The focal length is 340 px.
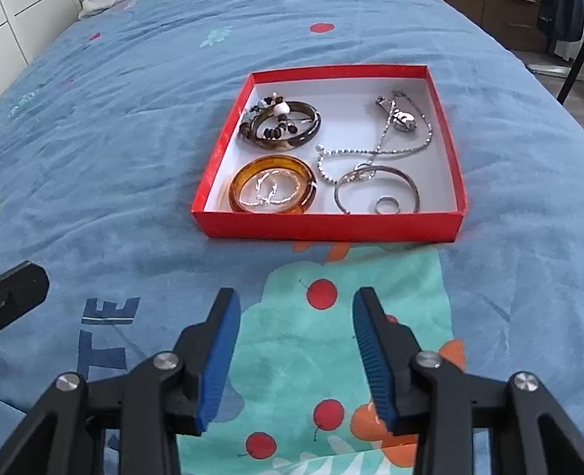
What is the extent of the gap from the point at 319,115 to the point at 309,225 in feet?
0.53

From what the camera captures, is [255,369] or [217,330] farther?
[255,369]

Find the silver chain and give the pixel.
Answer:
[373,152]

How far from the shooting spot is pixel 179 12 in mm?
717

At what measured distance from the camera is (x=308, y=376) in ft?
0.68

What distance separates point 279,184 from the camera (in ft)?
0.99

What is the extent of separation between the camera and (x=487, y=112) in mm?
307

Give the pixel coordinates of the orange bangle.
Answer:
[274,188]

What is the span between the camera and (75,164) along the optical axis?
1.247 ft

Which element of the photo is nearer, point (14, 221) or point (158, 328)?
point (158, 328)

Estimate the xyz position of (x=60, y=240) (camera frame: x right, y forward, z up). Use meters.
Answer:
(-0.249, 0.306, -0.009)

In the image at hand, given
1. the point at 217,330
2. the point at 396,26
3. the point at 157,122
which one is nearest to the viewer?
the point at 217,330

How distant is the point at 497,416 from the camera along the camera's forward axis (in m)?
0.07

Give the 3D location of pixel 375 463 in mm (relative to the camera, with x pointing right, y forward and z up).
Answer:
(48, 165, -135)

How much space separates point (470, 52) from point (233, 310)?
505 millimetres

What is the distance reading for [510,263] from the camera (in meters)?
0.21

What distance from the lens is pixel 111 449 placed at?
0.18 metres

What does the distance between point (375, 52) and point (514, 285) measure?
36.2 centimetres

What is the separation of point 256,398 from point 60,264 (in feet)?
0.79
